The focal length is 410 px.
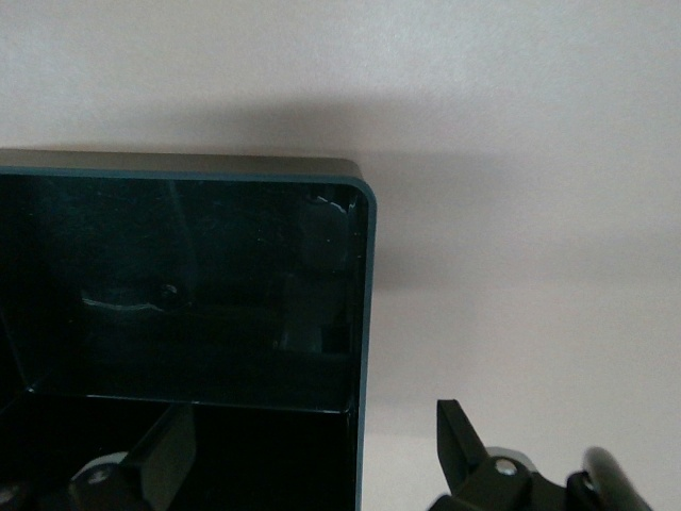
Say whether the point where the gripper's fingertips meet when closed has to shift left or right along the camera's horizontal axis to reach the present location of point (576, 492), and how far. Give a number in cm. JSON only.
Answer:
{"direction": "right", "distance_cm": 6.4}

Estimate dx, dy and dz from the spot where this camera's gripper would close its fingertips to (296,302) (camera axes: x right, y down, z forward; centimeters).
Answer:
(-2.6, -2.4, 16.2)

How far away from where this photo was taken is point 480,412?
1.191 feet

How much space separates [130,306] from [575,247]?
13.76 inches

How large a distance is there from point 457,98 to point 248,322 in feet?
0.748

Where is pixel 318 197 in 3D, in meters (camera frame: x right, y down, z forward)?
(-0.017, -0.042, 0.291)

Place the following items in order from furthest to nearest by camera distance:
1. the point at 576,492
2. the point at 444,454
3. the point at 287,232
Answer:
the point at 287,232 → the point at 444,454 → the point at 576,492

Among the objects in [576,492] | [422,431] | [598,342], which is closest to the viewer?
[576,492]

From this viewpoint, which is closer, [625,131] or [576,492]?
[576,492]

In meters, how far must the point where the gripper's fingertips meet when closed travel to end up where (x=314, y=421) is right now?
0.201

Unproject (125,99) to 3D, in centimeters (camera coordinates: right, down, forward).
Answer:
(-14.9, -10.8, 27.9)

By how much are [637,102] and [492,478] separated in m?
0.264

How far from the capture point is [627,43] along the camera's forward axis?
0.245 m

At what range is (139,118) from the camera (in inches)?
11.16

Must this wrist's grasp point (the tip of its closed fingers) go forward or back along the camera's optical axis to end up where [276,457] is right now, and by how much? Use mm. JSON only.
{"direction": "forward", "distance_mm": 150}

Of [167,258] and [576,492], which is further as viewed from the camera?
[167,258]

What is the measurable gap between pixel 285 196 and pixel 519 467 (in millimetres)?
229

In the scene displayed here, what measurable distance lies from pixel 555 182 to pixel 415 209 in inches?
3.80

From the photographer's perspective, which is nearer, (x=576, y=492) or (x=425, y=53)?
(x=576, y=492)

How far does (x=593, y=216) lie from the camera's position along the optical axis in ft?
0.942

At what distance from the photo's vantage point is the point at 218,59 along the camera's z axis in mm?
265

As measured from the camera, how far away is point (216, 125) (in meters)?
0.281

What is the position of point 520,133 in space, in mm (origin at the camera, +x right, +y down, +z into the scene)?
(117, -81, 269)

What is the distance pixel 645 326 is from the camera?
0.318 meters

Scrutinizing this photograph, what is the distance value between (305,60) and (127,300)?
0.235 meters

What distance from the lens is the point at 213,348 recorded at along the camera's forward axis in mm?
348

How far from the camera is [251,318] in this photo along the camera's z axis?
335 mm
